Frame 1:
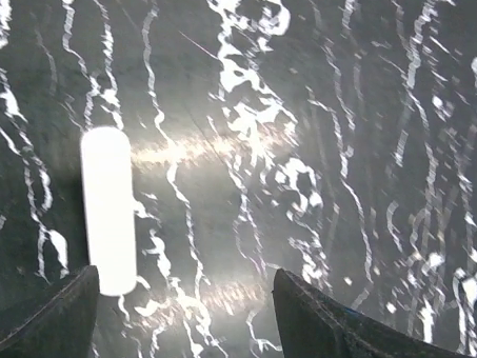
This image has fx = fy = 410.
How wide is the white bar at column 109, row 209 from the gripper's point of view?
I'd say 30 mm.
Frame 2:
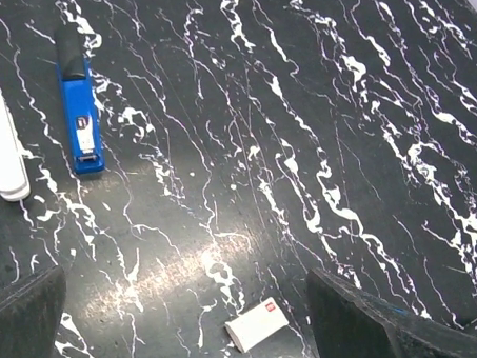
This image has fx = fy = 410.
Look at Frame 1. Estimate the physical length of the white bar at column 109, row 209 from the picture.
It comes to about 106 mm.
